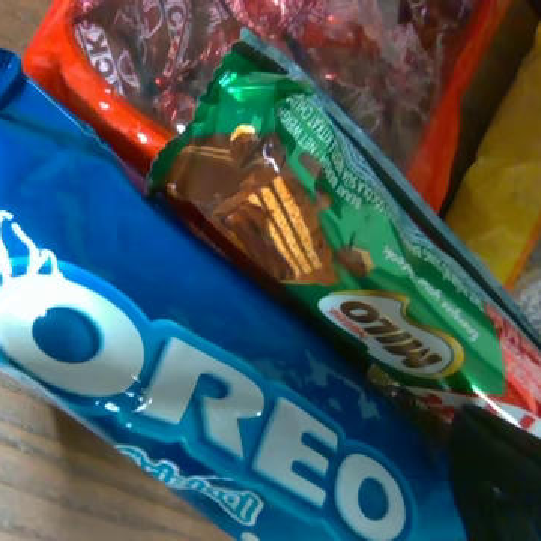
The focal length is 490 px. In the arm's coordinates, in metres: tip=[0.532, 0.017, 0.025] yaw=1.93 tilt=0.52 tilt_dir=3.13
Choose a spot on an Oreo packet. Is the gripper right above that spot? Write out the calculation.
Oreo packet: pixel (18, 241)
Where the gripper would land: (208, 447)
Gap right in the image: about -0.034 m
Gap up in the image: about 0.038 m
Image right, in the arm's axes = (cos(yaw), sin(yaw)) = (cos(1.93), sin(1.93)) = (-0.352, 0.936)
Image up, in the arm's axes = (-sin(yaw), cos(yaw)) = (-0.936, -0.352)
Move = gap right * image right + gap up * image up = -0.034 * (-0.352, 0.936) + 0.038 * (-0.936, -0.352) = (-0.024, -0.045) m
Goal = tip + move = (0.532, 0.017) + (-0.024, -0.045) = (0.508, -0.028) m
Distance to move = sqrt((-0.024)^2 + (-0.045)^2) = 0.051 m
Lined up (within 0.02 m)? 0.051 >= 0.02, so no
